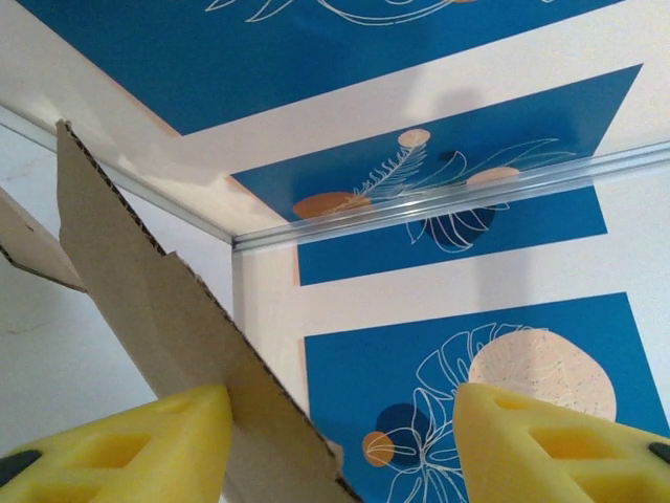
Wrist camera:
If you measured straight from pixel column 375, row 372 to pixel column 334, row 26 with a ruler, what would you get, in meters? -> approx 0.622 m
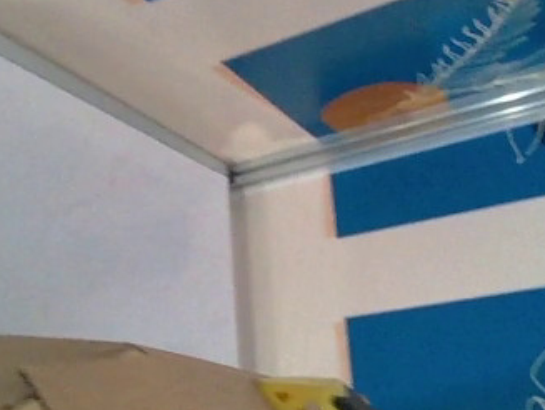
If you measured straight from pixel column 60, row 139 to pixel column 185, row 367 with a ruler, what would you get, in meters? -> approx 0.468 m
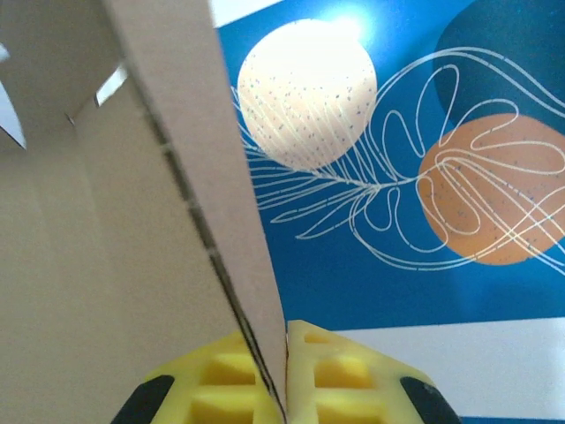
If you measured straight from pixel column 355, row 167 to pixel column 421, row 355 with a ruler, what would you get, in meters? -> approx 0.250 m
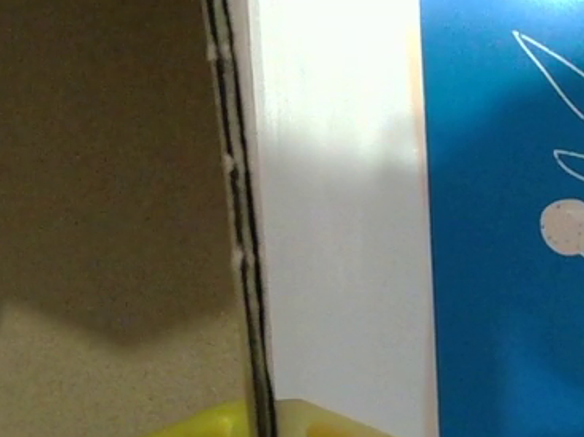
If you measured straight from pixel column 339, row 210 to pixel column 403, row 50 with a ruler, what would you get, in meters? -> approx 0.122 m
